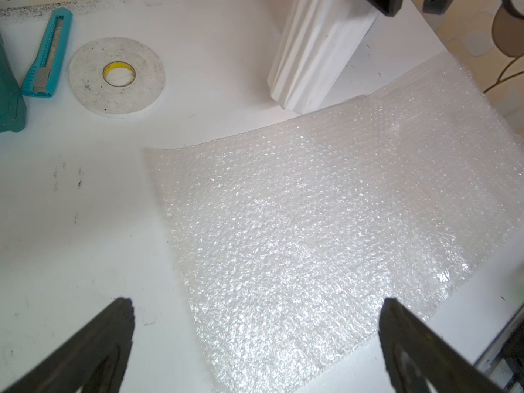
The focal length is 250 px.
> Looking down from my wrist, is the bubble wrap at (340, 209) off to my left? Answer yes or no.
no
> Robot self-check: advance 500 mm in gripper direction; still short of the bubble wrap at (340, 209)? Answer yes or no.
no
